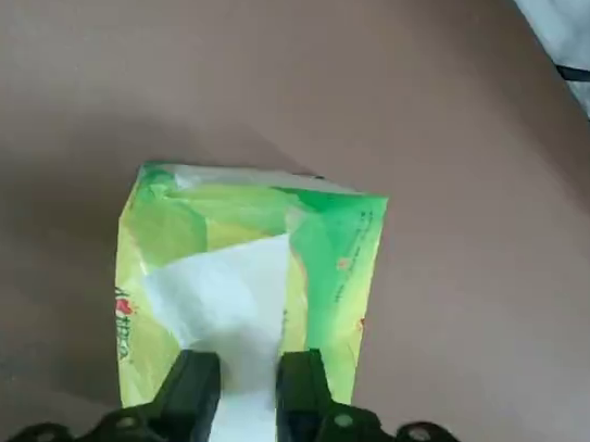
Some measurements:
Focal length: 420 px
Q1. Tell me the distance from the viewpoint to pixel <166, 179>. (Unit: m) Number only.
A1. 0.157

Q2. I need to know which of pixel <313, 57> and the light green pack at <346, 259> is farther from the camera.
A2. pixel <313, 57>

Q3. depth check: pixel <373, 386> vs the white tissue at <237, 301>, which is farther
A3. pixel <373, 386>

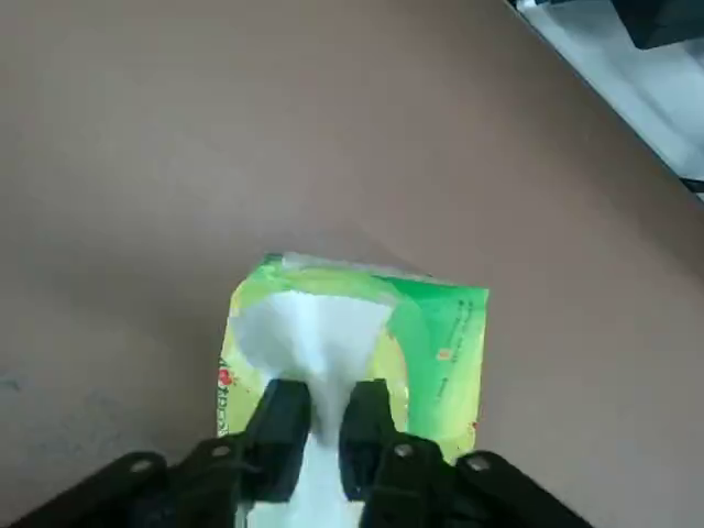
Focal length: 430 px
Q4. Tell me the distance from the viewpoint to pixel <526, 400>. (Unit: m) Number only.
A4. 0.249

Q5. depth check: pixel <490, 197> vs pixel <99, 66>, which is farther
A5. pixel <490, 197>

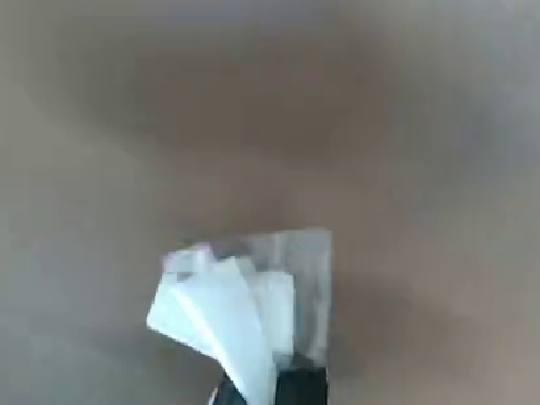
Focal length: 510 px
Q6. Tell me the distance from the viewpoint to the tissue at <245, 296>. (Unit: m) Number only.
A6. 0.146

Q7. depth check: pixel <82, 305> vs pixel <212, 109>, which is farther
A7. pixel <82, 305>

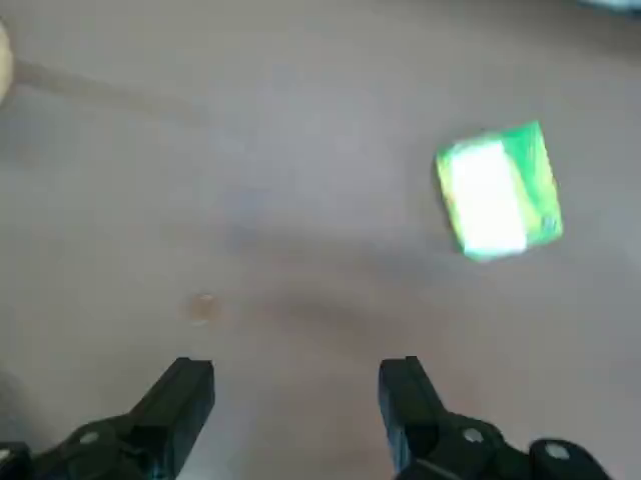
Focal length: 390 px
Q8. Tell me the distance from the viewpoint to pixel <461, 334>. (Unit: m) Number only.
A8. 0.490

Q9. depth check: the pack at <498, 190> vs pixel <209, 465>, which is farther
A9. pixel <209, 465>

